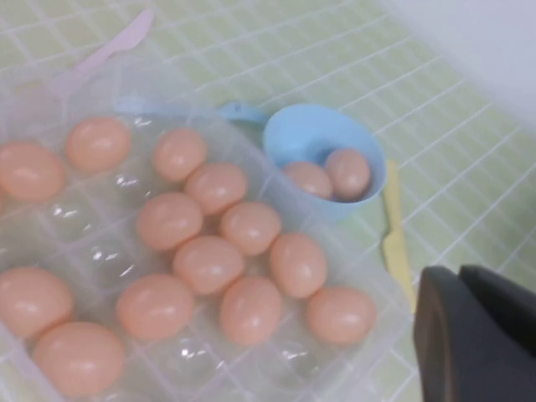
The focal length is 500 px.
* **width of the corner egg:** 2.1 inches
* **range to the box:** 15.4 inches
* **the box at (x=84, y=238) to the corner egg at (x=338, y=314) straight line:** 8.0 inches
